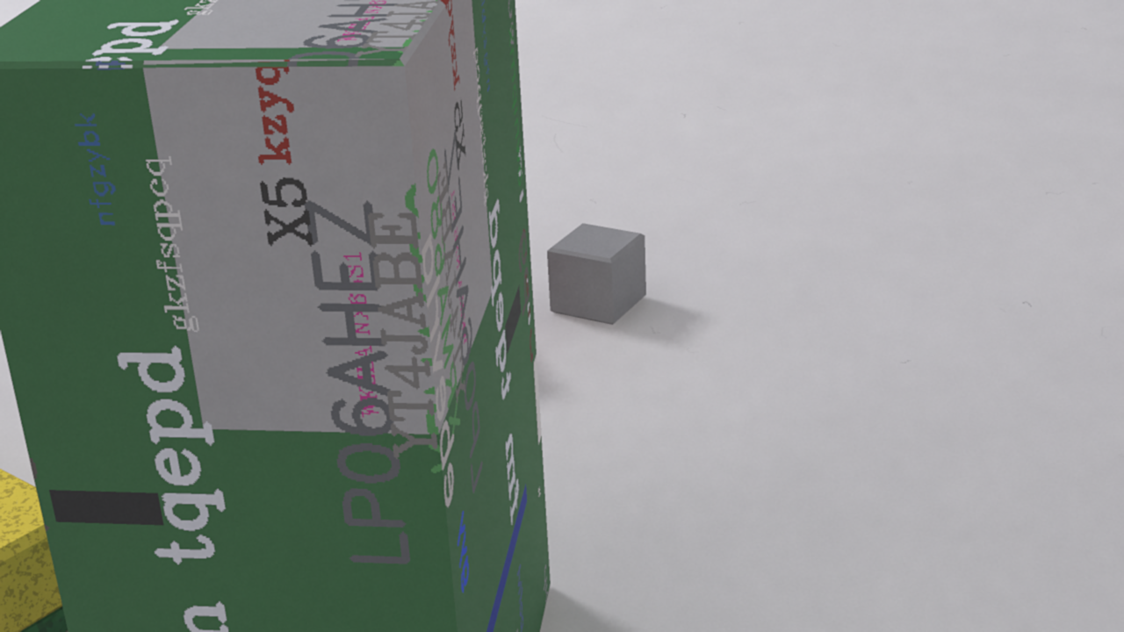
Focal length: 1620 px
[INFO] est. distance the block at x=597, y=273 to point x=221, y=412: 24.3cm
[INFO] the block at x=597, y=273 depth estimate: 48.1cm
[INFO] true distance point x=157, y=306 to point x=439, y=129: 4.9cm
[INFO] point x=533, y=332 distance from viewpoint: 33.8cm
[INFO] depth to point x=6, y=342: 24.7cm
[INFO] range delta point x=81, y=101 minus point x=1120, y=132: -38.4cm
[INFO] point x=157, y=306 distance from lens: 24.1cm
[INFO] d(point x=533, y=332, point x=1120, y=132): 35.6cm
